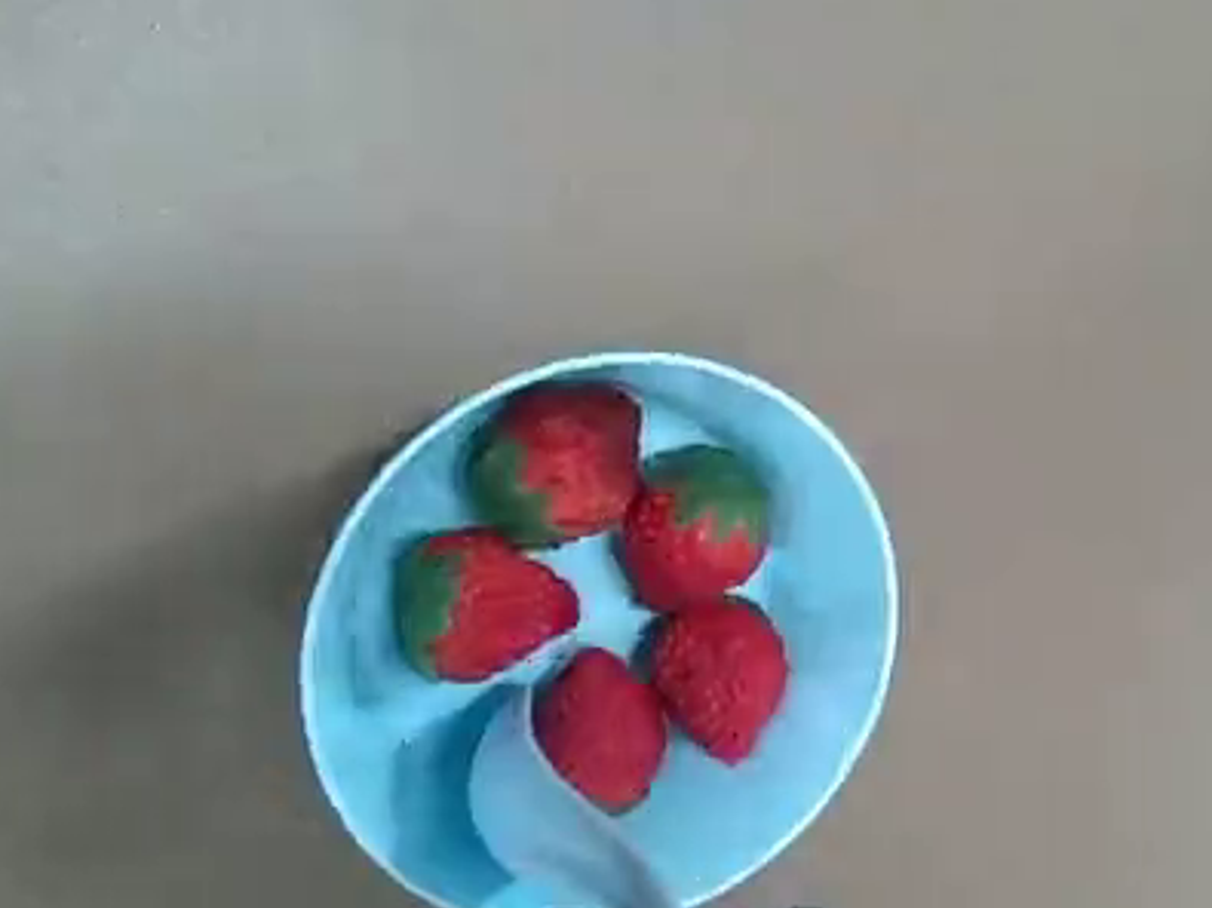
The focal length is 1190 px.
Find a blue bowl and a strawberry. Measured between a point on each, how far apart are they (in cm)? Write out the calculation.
Blue bowl: pixel (391, 737), depth ≈ 23.9 cm
Strawberry: pixel (480, 602), depth ≈ 23.3 cm
Offset in the image plane ≈ 3.4 cm
Depth offset = 23.9 - 23.3 = 0.6 cm
Distance = √(offset in the image plane² + depth offset²) = √(3.4² + 0.6²) = 3.5 cm
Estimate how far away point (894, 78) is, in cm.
27.2
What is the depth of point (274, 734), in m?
0.251
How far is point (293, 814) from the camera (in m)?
0.257
